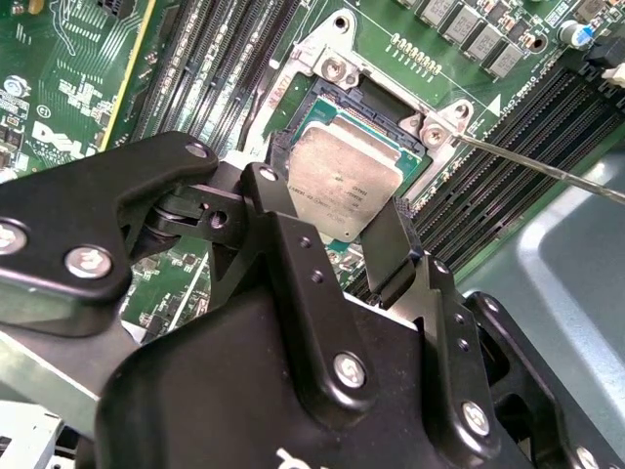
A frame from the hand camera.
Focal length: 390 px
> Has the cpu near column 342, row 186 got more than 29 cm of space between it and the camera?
No.
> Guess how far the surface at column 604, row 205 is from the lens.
15.4 cm.
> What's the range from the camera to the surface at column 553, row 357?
14.1 cm.
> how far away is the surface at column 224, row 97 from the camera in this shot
14.5 cm.
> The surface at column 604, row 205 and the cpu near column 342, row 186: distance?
10.6 cm.
